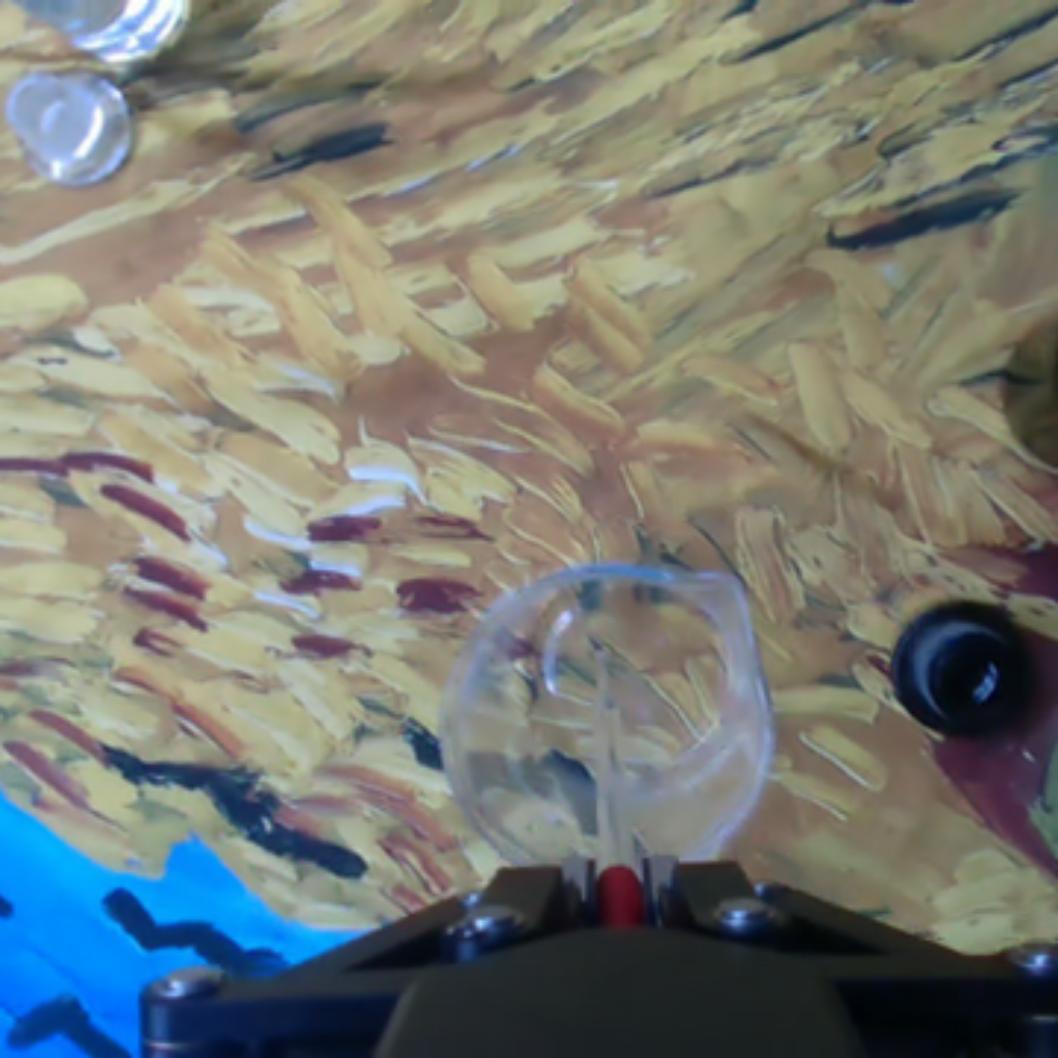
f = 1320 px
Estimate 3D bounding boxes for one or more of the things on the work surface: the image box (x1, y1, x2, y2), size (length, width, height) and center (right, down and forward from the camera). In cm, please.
black bottle cap: [890, 602, 1034, 735]; [4.2, 4.0, 2.3]; [14.0, 4.5, 42.1] cm

